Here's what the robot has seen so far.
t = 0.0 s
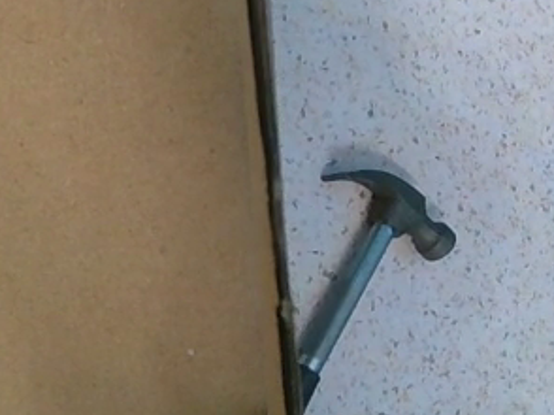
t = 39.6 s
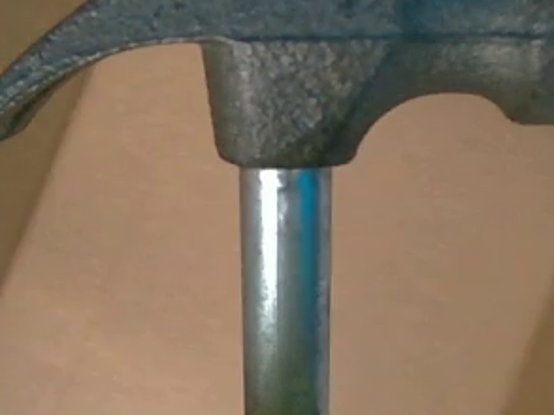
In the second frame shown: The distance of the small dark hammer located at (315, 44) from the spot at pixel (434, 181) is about 159 millimeters.
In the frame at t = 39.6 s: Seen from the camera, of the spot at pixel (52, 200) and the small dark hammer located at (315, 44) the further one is the spot at pixel (52, 200).
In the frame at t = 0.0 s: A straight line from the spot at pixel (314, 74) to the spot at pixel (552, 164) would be 159 millimeters long.
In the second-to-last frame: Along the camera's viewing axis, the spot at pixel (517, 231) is 370 millimeters out.
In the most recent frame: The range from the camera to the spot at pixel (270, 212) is 73 millimeters.
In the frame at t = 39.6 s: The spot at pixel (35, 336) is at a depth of 236 millimeters.
